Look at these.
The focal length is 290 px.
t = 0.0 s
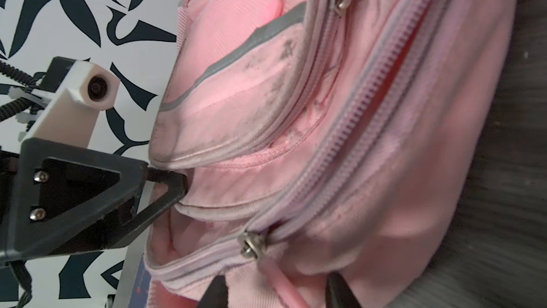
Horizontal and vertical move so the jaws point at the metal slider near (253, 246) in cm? I'd say 0.7 cm left and 1.3 cm up.
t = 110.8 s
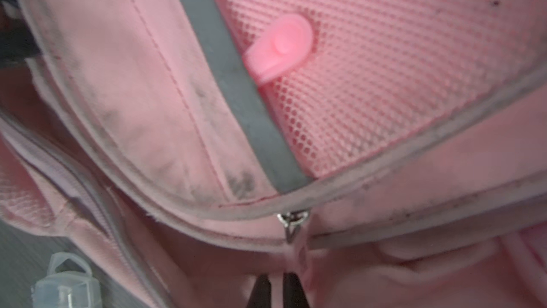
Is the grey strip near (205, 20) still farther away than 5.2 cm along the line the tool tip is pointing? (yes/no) No
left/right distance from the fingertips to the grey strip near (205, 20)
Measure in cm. Estimate: 2.1 cm left.
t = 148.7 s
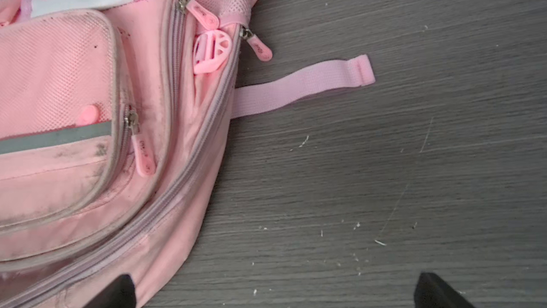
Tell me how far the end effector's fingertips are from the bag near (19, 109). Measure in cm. The gap is 23.9 cm.
